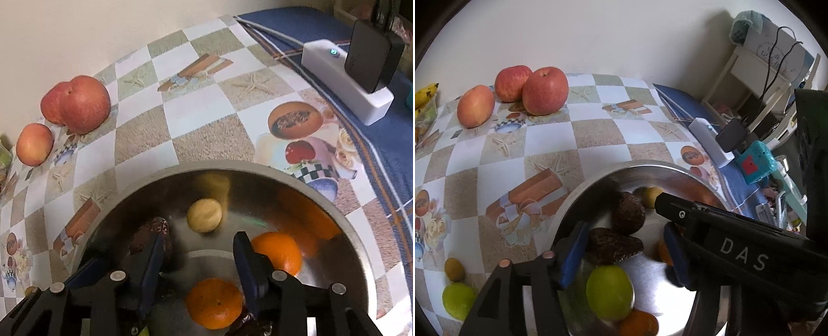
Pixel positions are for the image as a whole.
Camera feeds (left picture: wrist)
Tell me how far it is between the white power strip located at (345, 78) and the small tan fruit located at (204, 214). A rough figure will do.
0.19m.

Tell me the distance from the viewpoint to the steel bowl located at (362, 249). A rough figure will do.
0.09m.

From the camera's point of view, which is nearer: the small tan fruit located at (204, 214) or the point at (194, 307)?
The point at (194, 307).

Can you tell if the point at (100, 61) is closer to the camera than the white power strip located at (345, 78)? (Y/N)
N.

